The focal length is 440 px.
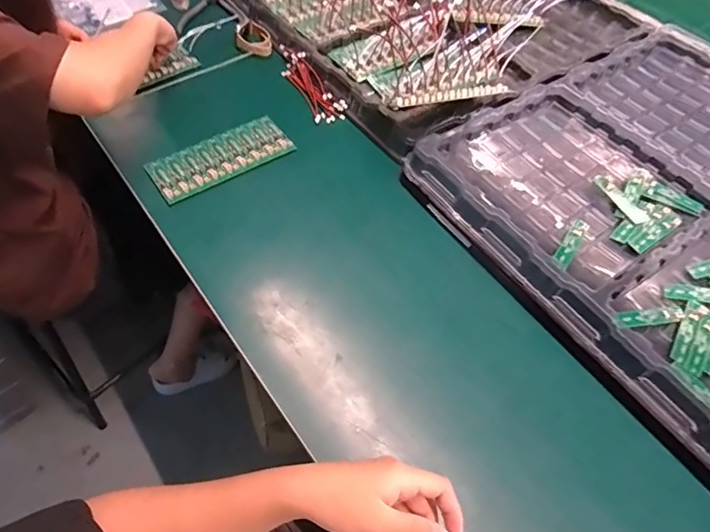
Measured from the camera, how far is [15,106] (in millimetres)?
441

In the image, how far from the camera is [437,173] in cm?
58.1

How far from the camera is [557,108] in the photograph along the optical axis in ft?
2.313

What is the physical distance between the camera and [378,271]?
1.787ft

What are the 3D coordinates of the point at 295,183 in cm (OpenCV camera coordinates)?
(-8.3, -10.8, 60.1)

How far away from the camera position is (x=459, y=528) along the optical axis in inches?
12.60

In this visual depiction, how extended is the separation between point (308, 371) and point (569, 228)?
13.94 inches

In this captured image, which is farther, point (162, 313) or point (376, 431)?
point (162, 313)

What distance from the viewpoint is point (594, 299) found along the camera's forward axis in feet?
1.601

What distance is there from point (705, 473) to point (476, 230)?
0.323 m

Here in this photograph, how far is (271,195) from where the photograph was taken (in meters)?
0.583

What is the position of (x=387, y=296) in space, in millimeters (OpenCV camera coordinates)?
(35, 38, 525)

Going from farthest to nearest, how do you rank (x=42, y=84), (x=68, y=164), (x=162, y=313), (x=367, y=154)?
(x=162, y=313) > (x=68, y=164) > (x=367, y=154) > (x=42, y=84)

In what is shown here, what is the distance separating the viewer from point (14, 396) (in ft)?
3.145

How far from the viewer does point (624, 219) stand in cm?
58.6

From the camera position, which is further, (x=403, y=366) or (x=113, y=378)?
(x=113, y=378)

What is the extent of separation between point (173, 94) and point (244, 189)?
0.810 feet

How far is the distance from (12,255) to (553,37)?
3.176ft

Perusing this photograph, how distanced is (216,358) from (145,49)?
77.8 centimetres

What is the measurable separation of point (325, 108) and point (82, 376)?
2.511ft

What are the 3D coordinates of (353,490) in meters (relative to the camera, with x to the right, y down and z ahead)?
(-0.002, 0.163, 0.310)

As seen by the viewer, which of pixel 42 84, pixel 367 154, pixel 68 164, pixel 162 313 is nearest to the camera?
pixel 42 84

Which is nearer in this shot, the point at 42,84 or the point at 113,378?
the point at 42,84
